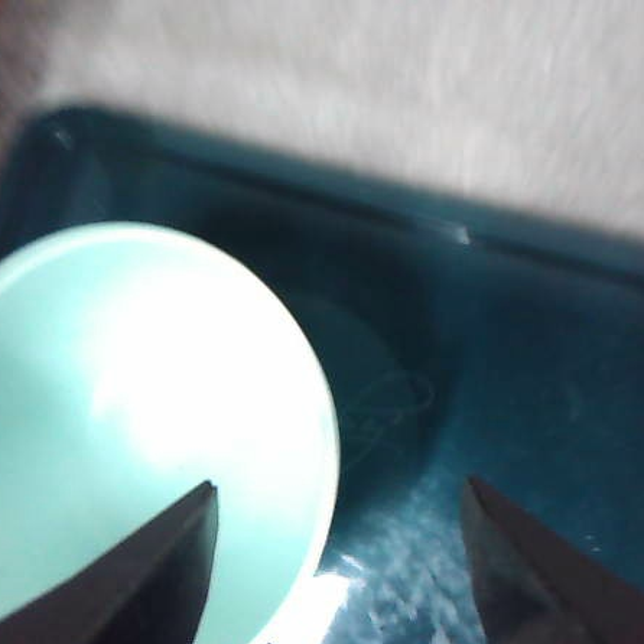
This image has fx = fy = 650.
> What advance is still needed to bring the fingertips level with the bowl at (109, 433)? Measure in millimeters. Roughly is fine. Tell me briefly.
About 88 millimeters along the axis.
> Relative to the hand, does the bowl fall on the left or right? Tell me briefly.
Easy: left.
